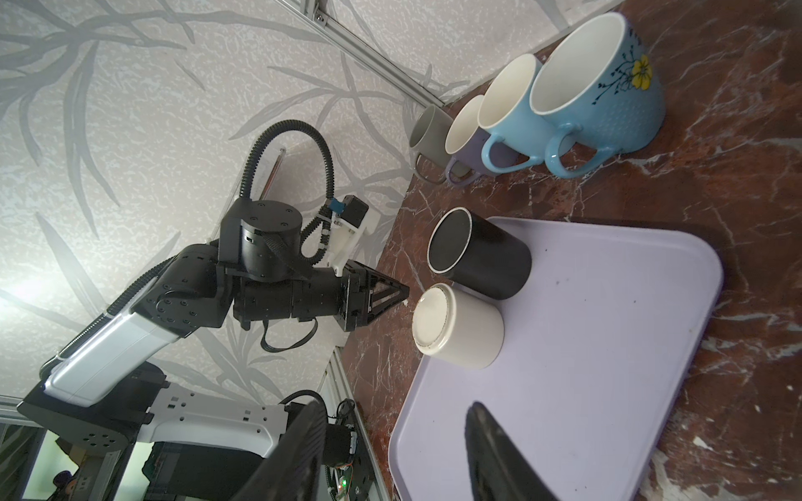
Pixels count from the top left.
Prompt: To put a marker next to the flower-painted blue mug at (x=597, y=89) on the side nearest the black mug at (x=474, y=253), should it go on the right or left of the flower-painted blue mug at (x=597, y=89) in the photo?
Response: left

Prompt: Could a small leftward step, from the camera's view, help line the gripper up with the black mug at (x=474, y=253)?
Response: no

Prompt: If the screen darkens row by row starting at the bottom, which of the flower-painted blue mug at (x=597, y=89) or the black mug at (x=474, y=253) goes dark first?
Response: the black mug

Prompt: Trimming the image upward from its lower edge, which of the flower-painted blue mug at (x=597, y=89) or the black mug at (x=474, y=253) is the first to be trimmed off?
Response: the black mug

Prompt: Would a sideways shift to the camera's left take the gripper toward or away from the flower-painted blue mug at (x=597, y=89)?
Response: away from

